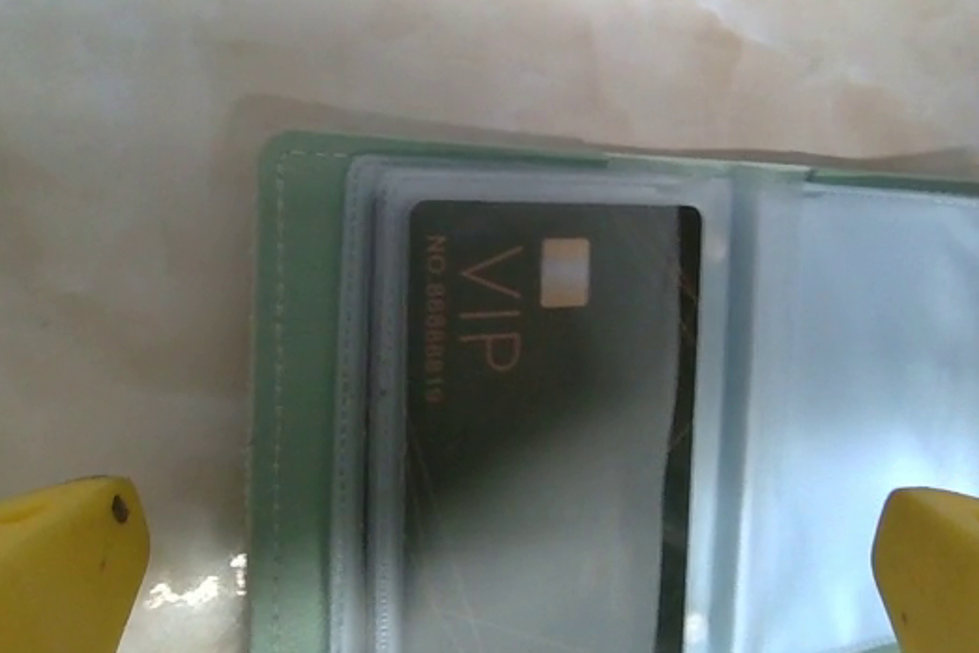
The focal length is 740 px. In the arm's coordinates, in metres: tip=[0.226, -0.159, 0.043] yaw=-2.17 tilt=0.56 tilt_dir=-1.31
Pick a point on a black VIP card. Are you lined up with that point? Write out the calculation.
Black VIP card: pixel (551, 393)
Spot straight below the gripper: (459, 470)
Gap right in the image ≈ 0.016 m
Gap up in the image ≈ 0.011 m
Image right, in the arm's axes = (cos(yaw), sin(yaw)) = (cos(-2.17), sin(-2.17)) = (-0.564, -0.826)
Image up, in the arm's axes = (-sin(yaw), cos(yaw)) = (0.826, -0.564)
Move = gap right * image right + gap up * image up = 0.016 * (-0.564, -0.826) + 0.011 * (0.826, -0.564) = (0.000, -0.019) m
New position = tip + move = (0.226, -0.159) + (0.000, -0.019) = (0.226, -0.178) m
Length of the move = sqrt(0.000^2 + (-0.019)^2) = 0.019 m
Lined up (within 0.02 m)? 0.019 < 0.02, so yes
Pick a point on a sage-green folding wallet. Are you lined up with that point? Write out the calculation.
Sage-green folding wallet: pixel (880, 300)
Spot straight below the gripper: (459, 470)
Gap right in the image ≈ 0.084 m
Gap up in the image ≈ 0.024 m
Image right, in the arm's axes = (cos(yaw), sin(yaw)) = (cos(-2.17), sin(-2.17)) = (-0.564, -0.826)
Image up, in the arm's axes = (-sin(yaw), cos(yaw)) = (0.826, -0.564)
Move = gap right * image right + gap up * image up = 0.084 * (-0.564, -0.826) + 0.024 * (0.826, -0.564) = (-0.028, -0.083) m
New position = tip + move = (0.226, -0.159) + (-0.028, -0.083) = (0.198, -0.242) m
Length of the move = sqrt((-0.028)^2 + (-0.083)^2) = 0.088 m
Lined up (within 0.02 m)? 0.088 >= 0.02, so no
